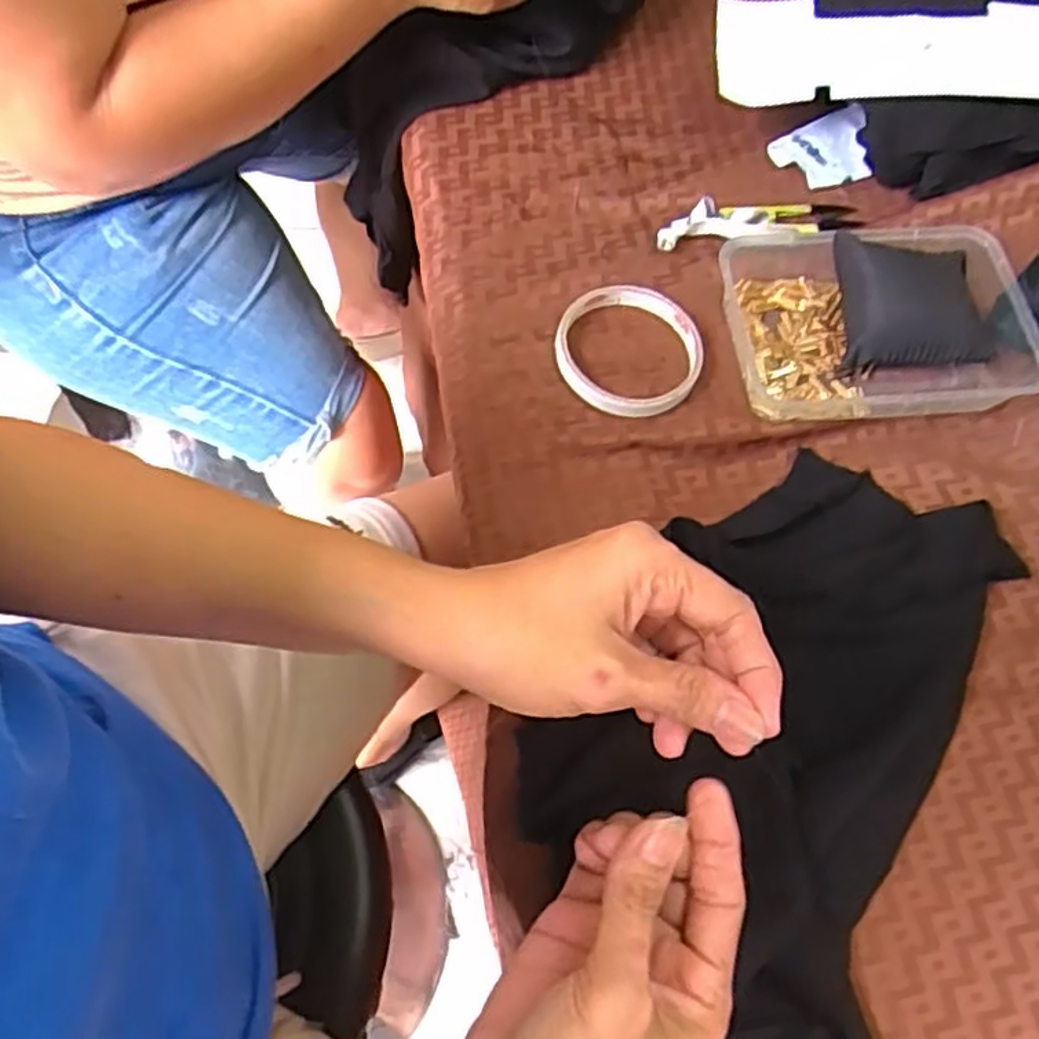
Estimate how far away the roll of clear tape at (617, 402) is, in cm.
48.1
